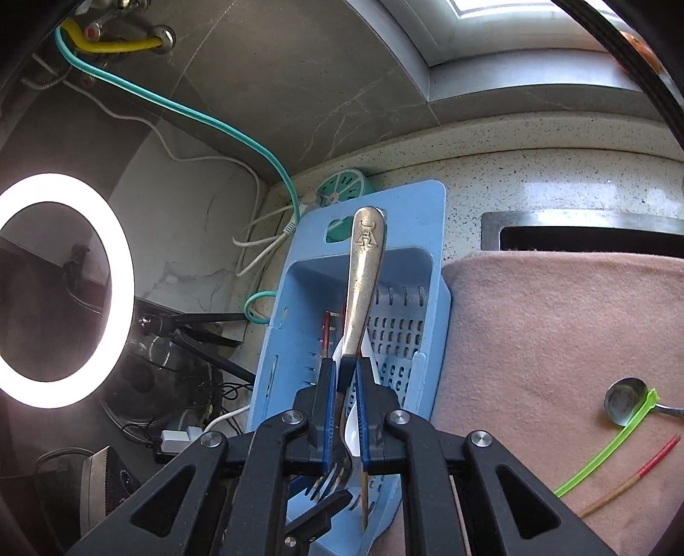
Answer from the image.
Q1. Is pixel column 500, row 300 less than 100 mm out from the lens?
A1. No

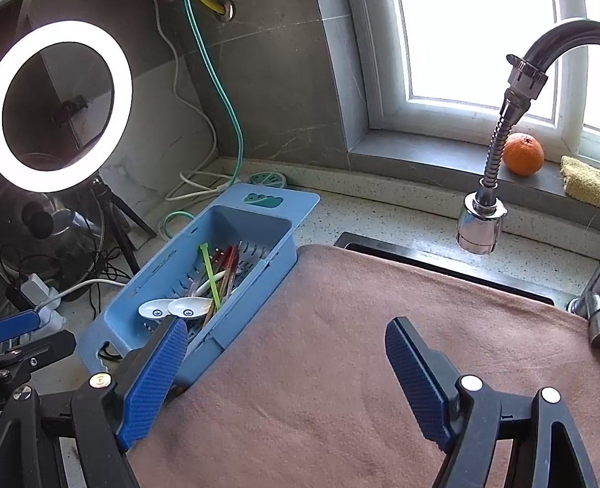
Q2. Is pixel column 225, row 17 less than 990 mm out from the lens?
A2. Yes

